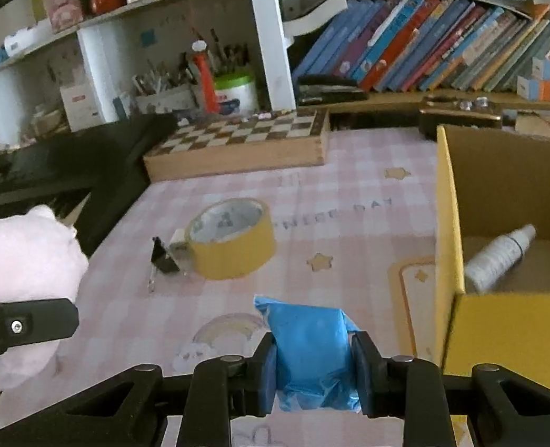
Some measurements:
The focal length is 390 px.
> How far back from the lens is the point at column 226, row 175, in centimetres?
About 60.0 centimetres.
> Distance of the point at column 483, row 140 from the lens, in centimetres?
About 30.8 centimetres.
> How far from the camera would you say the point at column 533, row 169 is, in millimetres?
Somewhere near 302 millimetres.
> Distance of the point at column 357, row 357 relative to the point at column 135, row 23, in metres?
That's roughly 1.059 metres.
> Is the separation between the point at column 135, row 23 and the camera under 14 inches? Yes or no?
No
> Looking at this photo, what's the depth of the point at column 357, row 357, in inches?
Estimated at 4.5 inches.
